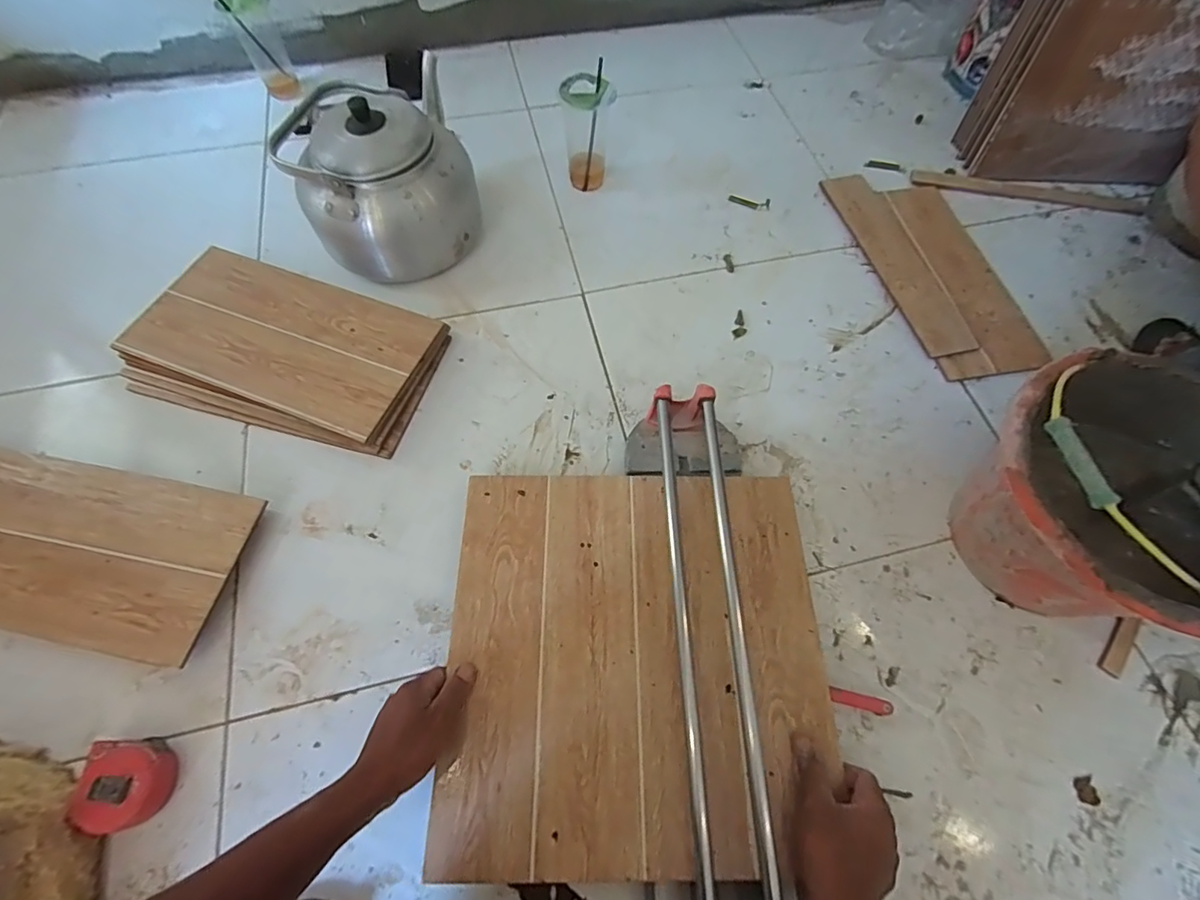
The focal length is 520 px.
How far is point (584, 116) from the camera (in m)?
0.840
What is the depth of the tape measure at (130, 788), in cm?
50.7
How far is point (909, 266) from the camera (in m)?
0.843
